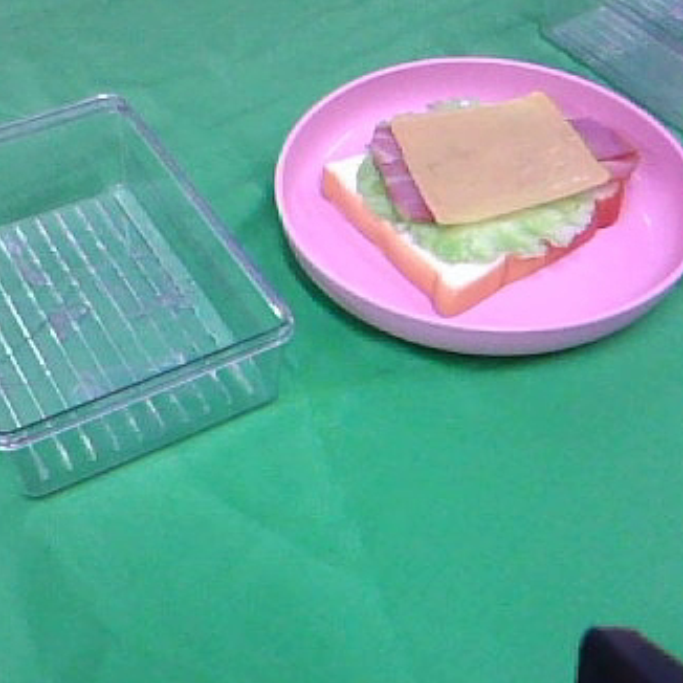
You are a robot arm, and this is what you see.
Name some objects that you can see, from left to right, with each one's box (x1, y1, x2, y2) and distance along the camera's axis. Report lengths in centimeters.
- sandwich: [321, 92, 639, 316], 50.1 cm
- bread slice: [323, 155, 624, 316], 48.0 cm

